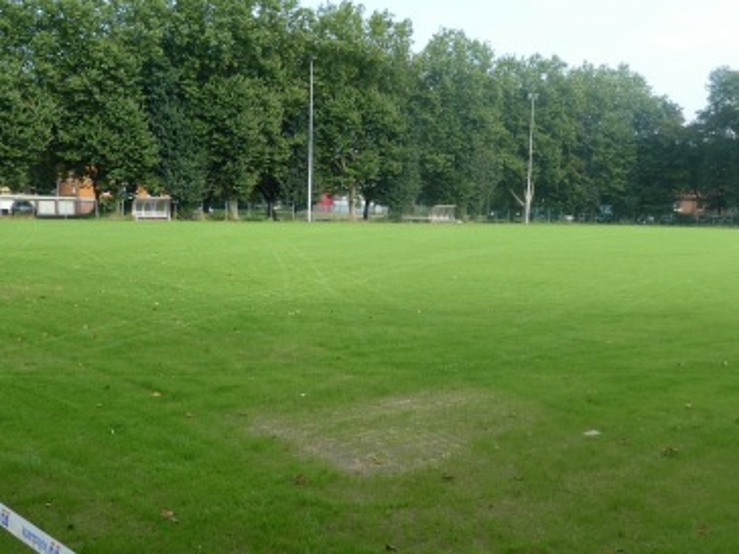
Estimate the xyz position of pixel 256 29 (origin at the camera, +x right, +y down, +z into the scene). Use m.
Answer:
(-8.68, -19.18, 73.56)

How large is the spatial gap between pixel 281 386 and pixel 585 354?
181 inches

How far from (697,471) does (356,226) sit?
5197 centimetres

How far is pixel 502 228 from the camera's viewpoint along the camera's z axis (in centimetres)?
6360

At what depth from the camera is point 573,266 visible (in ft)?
89.1

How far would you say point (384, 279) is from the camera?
2276 centimetres

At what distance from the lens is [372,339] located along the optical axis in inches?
544

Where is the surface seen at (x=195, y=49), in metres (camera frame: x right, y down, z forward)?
(-13.22, -17.33, 72.63)

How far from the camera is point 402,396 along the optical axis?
33.3 ft

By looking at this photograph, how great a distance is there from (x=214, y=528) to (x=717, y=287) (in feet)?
60.2

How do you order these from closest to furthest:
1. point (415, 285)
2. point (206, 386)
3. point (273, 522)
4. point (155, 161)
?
point (273, 522)
point (206, 386)
point (415, 285)
point (155, 161)

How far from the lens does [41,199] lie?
67350 millimetres

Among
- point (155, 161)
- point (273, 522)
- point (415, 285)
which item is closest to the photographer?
point (273, 522)

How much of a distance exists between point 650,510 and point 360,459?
2527mm

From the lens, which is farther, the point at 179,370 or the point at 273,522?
the point at 179,370

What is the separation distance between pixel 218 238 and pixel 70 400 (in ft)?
95.9

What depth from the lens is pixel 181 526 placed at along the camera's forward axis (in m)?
6.34

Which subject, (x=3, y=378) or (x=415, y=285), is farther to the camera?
(x=415, y=285)

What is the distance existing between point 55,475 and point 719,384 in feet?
25.0

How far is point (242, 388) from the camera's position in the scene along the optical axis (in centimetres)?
1047

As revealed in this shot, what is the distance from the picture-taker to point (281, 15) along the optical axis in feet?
251

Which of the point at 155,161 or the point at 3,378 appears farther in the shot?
the point at 155,161

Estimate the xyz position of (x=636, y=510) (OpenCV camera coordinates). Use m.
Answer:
(2.03, 1.77, 6.71)
